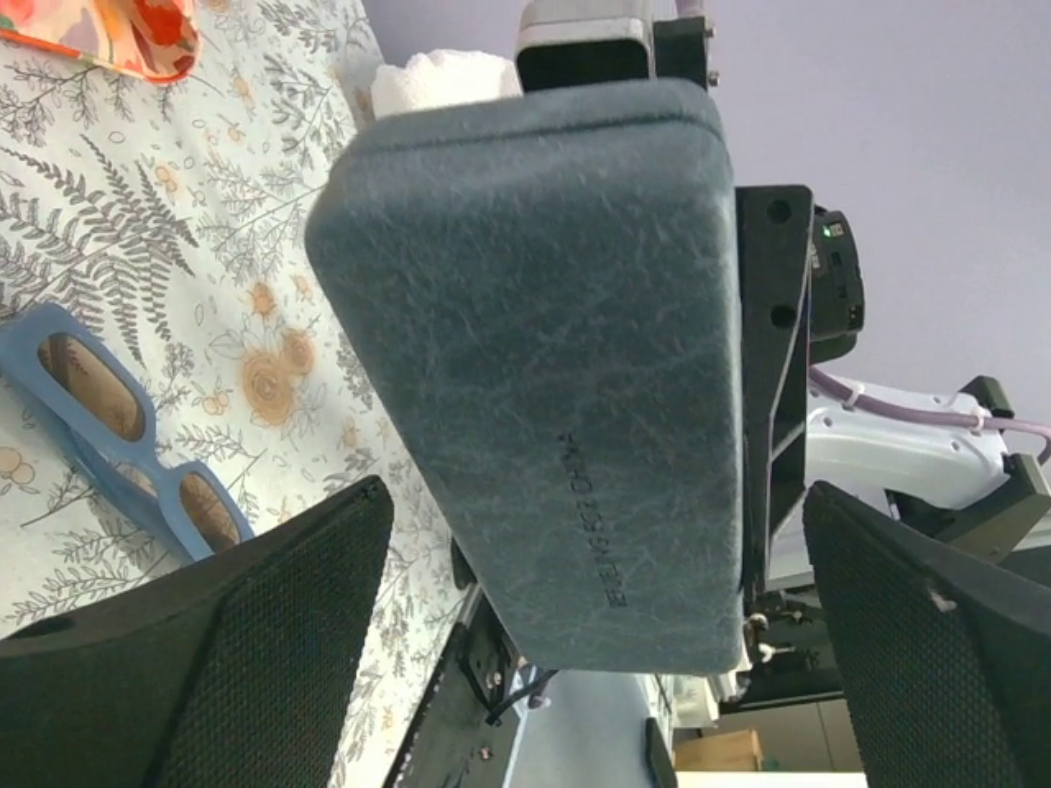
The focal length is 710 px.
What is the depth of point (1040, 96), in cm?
68.2
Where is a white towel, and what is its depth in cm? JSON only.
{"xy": [449, 77], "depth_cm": 60.6}
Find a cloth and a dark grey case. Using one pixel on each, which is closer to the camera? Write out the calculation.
Cloth: at (115, 189), depth: about 33.6 cm
Dark grey case: at (521, 229), depth: about 9.8 cm
Comparison: 9.8 < 33.6
Closer: dark grey case
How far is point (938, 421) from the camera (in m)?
0.42
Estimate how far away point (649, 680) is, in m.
1.06
